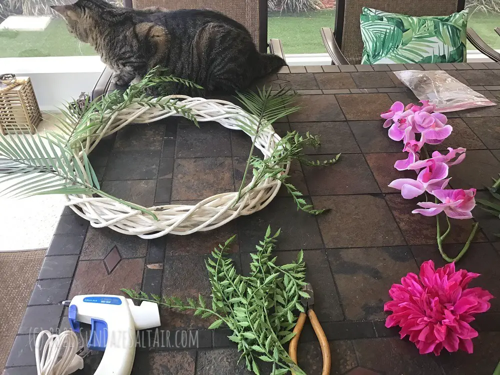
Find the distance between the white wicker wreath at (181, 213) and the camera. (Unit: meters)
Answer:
Depth: 1.145 m.
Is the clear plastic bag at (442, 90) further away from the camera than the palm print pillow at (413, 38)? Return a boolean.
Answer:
False
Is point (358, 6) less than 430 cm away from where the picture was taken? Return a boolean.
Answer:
True
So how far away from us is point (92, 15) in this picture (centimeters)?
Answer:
Around 182.5 cm.
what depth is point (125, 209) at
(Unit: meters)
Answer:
Estimated at 1.131 m.
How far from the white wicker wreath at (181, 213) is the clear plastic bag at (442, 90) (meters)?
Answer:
That's roughly 0.943 m.
